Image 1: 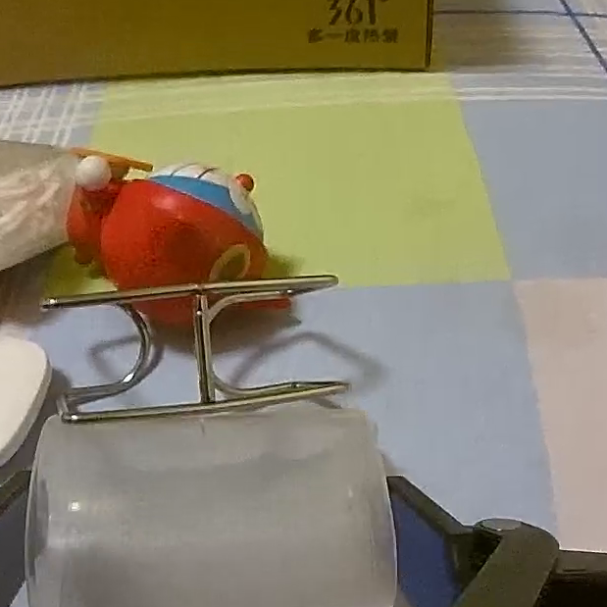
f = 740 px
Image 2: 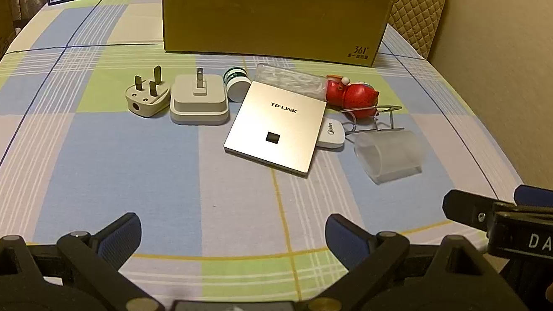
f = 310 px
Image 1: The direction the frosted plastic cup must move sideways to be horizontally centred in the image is right.
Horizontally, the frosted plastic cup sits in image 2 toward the right.
